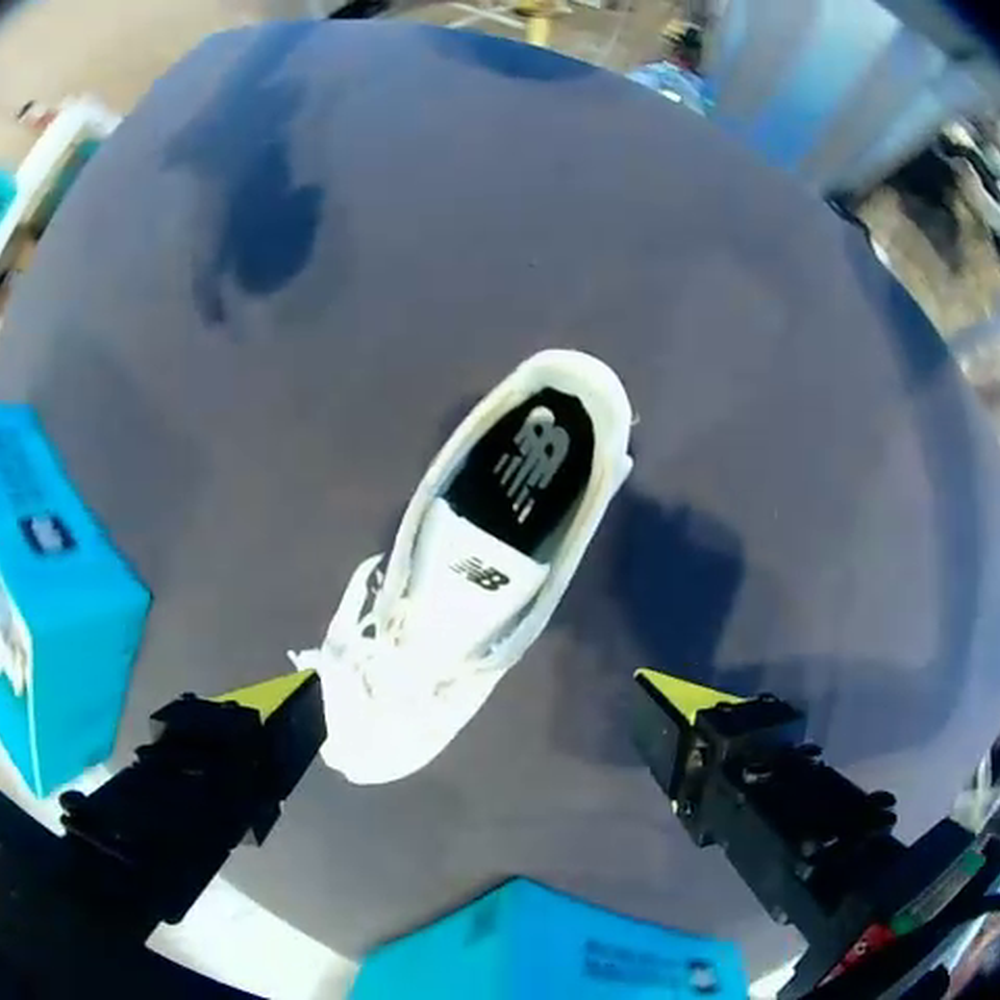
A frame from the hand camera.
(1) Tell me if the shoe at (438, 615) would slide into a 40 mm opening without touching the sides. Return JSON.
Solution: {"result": false}
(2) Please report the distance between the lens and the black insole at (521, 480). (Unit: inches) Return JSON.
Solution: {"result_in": 9.2}
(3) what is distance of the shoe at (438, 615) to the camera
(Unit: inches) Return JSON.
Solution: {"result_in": 7.4}
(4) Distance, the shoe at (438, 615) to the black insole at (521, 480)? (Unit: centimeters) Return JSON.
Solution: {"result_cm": 8.7}
